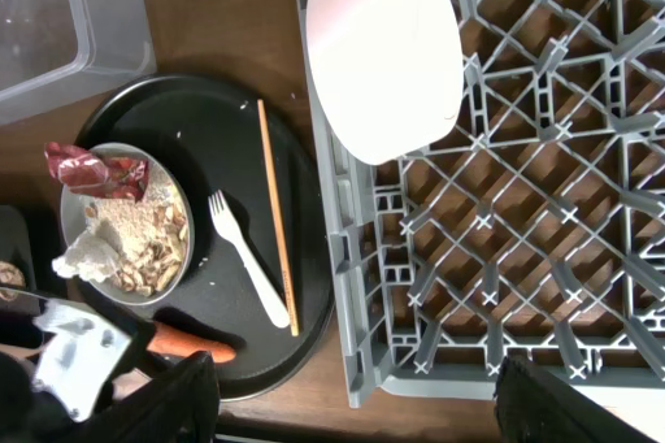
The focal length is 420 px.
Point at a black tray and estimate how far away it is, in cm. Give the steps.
Position in the image: (183, 116)
Endpoints: (169, 75), (272, 386)
Apparent size = sqrt((272 - 169)^2 + (386 - 75)^2) = 328 px
Real size: about 34.4 cm
Depth = focal length * real size / apparent size = 420 * 34.4 / 328 = 44.0 cm
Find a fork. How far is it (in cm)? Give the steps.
Position in the image: (226, 226)
Endpoints: (210, 196), (283, 326)
Apparent size = sqrt((283 - 210)^2 + (326 - 196)^2) = 149 px
Real size: about 15.9 cm
Depth = focal length * real size / apparent size = 420 * 15.9 / 149 = 44.8 cm
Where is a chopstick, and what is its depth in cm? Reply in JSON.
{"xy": [261, 109], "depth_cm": 39.6}
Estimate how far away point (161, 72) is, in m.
0.436
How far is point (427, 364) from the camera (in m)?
0.317
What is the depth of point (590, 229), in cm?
33.0
